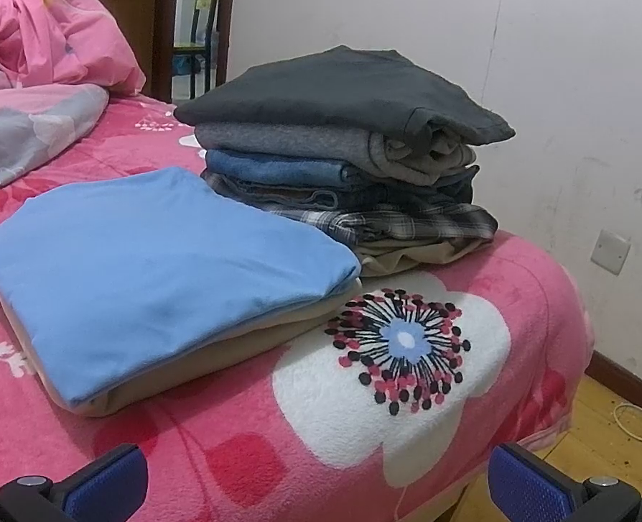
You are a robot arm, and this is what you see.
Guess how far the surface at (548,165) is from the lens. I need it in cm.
Approximately 122 centimetres.
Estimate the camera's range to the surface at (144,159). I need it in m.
0.76 metres or so.
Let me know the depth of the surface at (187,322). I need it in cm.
31 centimetres or so.
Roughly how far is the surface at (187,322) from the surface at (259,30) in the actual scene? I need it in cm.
It comes to 188 centimetres.
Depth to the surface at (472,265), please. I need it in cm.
Somewhere near 54 centimetres.
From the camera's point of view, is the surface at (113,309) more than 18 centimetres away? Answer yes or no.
yes
